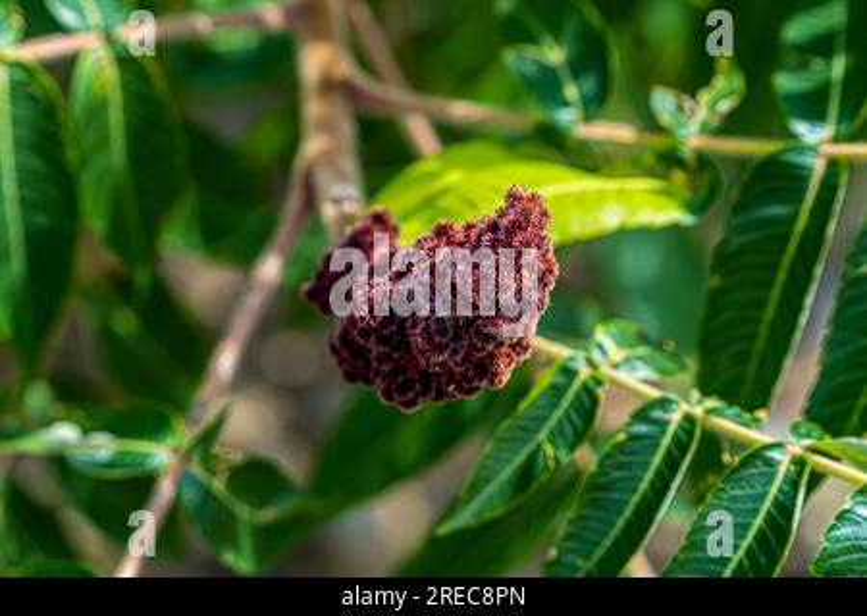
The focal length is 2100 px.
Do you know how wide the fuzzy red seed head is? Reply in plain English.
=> Measured across, the fuzzy red seed head comes to 4.7 centimeters.
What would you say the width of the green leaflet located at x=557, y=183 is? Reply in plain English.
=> For the green leaflet located at x=557, y=183, the width is 2.1 centimeters.
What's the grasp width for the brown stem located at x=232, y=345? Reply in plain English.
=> The brown stem located at x=232, y=345 is approximately 0.7 centimeters in width.
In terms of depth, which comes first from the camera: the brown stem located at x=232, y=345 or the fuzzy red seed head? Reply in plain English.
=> Looking at the brown stem located at x=232, y=345 and the fuzzy red seed head, the camera sits closer to the fuzzy red seed head.
